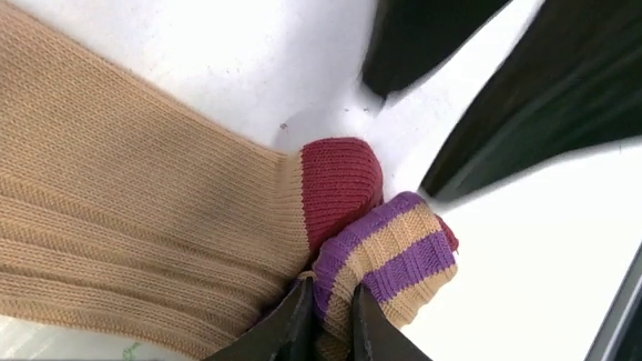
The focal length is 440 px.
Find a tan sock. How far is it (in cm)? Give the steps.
Location: (153, 227)
Edges: (101, 330), (187, 109)
Size in the image = sqrt((187 - 101)^2 + (330 - 109)^2) = 237 px
True size: about 7.5 cm
Distance = focal length * true size / size in the image = 440 * 7.5 / 237 = 13.9 cm
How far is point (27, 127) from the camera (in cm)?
11.8
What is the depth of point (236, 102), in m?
0.153
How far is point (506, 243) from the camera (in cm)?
23.6
